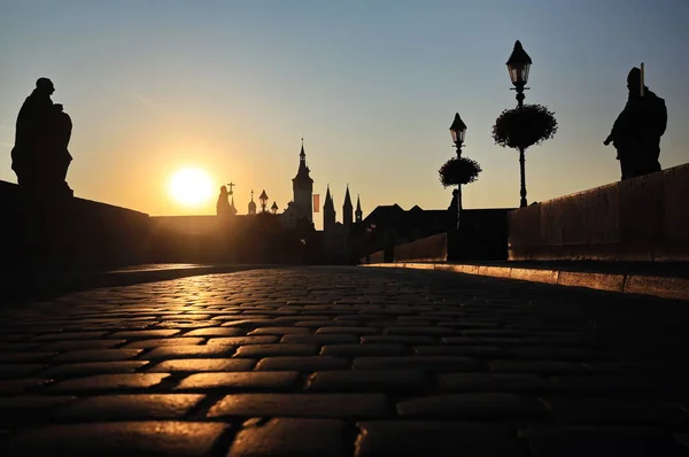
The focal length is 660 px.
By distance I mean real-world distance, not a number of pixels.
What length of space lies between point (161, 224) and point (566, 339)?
207 feet

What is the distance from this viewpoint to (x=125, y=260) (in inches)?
636

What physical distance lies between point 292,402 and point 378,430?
1.61ft

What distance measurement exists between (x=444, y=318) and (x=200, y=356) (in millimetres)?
2548

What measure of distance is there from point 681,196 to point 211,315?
5463mm

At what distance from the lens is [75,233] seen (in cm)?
1262

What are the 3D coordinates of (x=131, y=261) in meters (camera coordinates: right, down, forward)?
(-5.39, 0.83, 16.69)

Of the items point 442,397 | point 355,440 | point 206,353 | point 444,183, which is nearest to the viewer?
point 355,440

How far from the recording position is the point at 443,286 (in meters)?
10.1

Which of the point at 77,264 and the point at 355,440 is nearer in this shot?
the point at 355,440

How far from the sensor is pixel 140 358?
3613 millimetres

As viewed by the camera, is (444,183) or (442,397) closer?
(442,397)

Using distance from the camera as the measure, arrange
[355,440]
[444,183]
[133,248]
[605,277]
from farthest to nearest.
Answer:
[444,183], [133,248], [605,277], [355,440]

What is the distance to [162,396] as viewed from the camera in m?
2.65

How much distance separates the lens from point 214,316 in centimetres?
588

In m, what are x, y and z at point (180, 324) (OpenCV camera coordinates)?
(-1.30, 0.76, 5.22)

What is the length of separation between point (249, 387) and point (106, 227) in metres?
12.7

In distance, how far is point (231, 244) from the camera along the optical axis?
7650 centimetres

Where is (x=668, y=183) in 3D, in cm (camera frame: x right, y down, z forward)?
(386, -54, 784)

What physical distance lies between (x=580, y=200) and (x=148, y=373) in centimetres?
942

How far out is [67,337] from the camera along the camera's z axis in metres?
4.58

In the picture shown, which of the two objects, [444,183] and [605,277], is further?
[444,183]

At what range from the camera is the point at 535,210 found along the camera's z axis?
13859 millimetres
